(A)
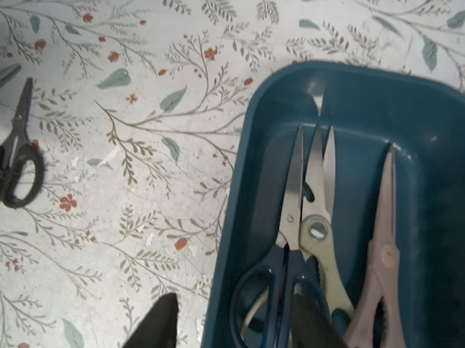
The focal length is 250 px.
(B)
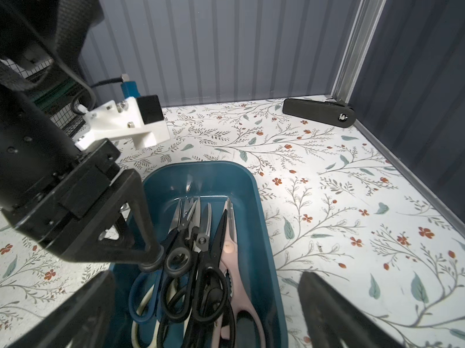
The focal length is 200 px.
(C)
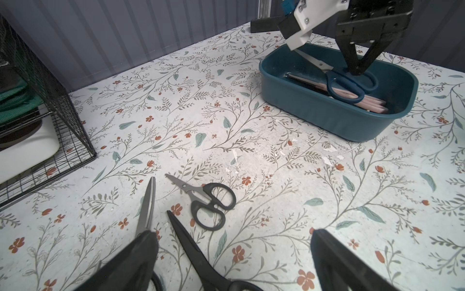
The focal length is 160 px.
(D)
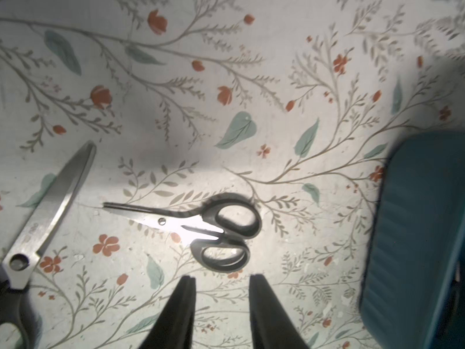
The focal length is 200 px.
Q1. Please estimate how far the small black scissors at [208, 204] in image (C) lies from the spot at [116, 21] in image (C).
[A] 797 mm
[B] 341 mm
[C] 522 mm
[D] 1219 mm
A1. C

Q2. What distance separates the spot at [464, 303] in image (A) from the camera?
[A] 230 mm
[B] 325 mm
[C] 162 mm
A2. C

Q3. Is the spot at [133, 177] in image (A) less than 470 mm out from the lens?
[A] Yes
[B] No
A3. A

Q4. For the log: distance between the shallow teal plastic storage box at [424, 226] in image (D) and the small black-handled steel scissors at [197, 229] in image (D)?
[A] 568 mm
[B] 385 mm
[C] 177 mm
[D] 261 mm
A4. C

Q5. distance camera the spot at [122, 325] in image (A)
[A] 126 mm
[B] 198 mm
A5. B

